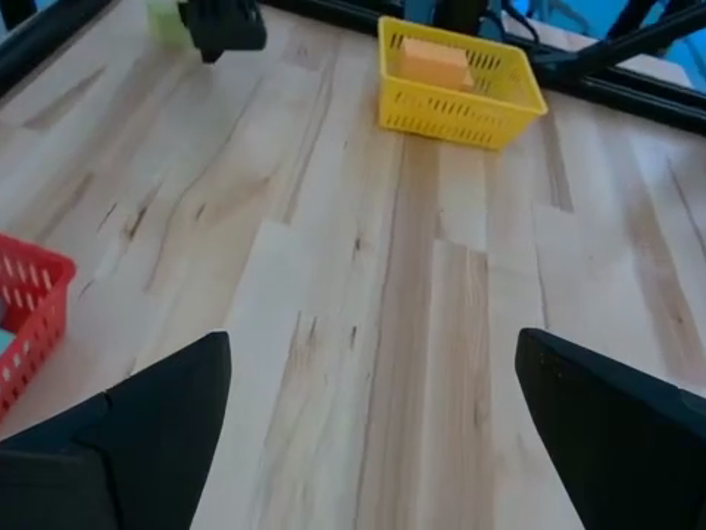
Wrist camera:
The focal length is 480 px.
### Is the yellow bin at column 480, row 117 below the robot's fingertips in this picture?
No.

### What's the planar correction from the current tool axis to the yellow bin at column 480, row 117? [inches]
Right: 4.9 inches, up: 1.5 inches.

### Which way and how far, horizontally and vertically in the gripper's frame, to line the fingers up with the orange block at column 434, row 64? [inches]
Right: 3.3 inches, up: 3.3 inches.

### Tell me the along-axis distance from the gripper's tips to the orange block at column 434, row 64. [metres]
0.369 metres.

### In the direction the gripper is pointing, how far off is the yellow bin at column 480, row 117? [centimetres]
35.3 centimetres.

